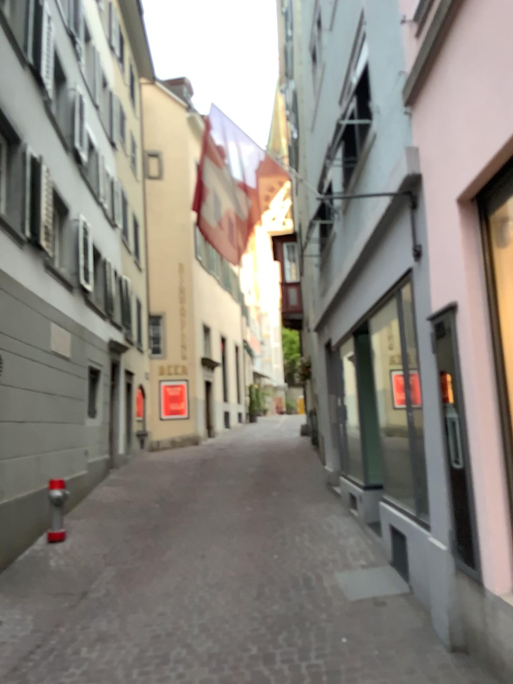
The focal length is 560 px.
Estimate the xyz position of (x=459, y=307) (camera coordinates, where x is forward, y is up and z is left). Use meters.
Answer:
(3.16, 0.18, -1.14)

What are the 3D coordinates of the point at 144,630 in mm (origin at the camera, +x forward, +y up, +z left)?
(4211, -2182, 851)

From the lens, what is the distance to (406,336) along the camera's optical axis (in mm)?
4223

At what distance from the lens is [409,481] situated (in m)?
4.50

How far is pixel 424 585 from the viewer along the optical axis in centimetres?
387

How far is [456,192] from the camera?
3.04 m

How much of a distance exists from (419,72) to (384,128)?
739mm

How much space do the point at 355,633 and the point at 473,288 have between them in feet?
7.85

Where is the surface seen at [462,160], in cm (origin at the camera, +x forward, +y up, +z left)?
(302, 97, -110)

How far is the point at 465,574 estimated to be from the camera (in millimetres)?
3191

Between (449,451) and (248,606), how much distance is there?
216cm

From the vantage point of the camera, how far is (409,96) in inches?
159

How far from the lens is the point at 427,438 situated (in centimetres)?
376

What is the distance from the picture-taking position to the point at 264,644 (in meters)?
3.74

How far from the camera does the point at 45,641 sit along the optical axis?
4168mm
